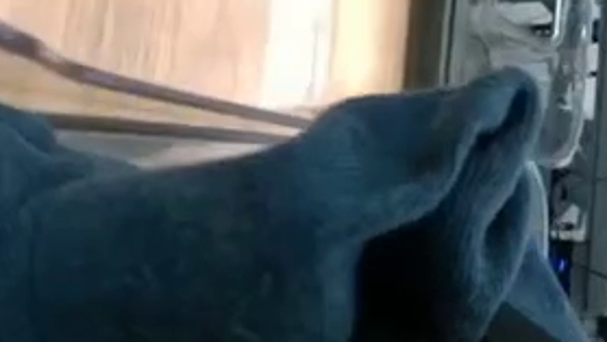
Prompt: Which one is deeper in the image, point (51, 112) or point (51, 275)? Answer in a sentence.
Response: My answer is point (51, 112).

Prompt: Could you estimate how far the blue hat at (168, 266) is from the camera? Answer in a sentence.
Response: The depth is 86 millimeters.

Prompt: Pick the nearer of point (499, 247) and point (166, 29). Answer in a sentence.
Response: That would be point (499, 247).

